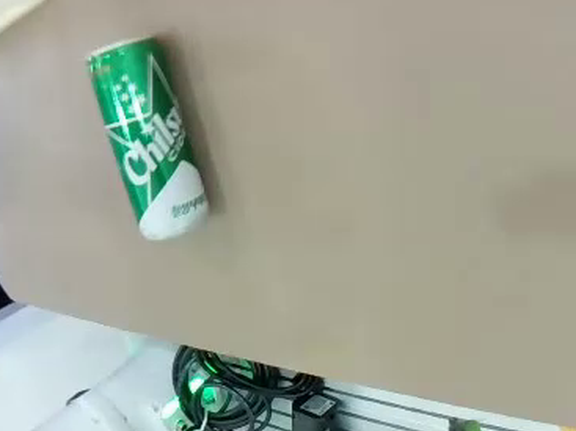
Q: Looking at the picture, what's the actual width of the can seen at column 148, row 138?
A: 0.052 meters, roughly.
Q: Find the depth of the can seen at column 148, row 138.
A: It's about 0.350 meters away.
